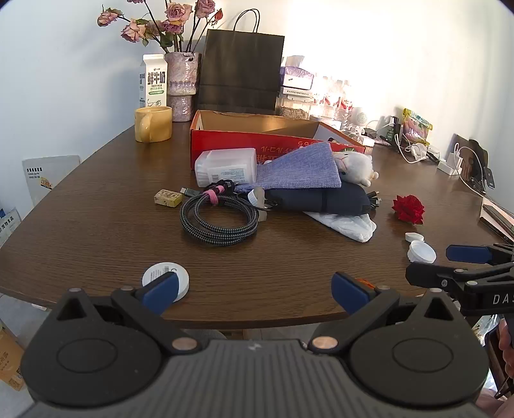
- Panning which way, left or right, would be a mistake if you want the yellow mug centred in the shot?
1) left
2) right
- 2)
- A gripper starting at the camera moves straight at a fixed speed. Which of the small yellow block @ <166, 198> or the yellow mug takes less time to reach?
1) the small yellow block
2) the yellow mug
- 1)
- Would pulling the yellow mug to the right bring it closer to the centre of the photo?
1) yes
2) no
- 1)
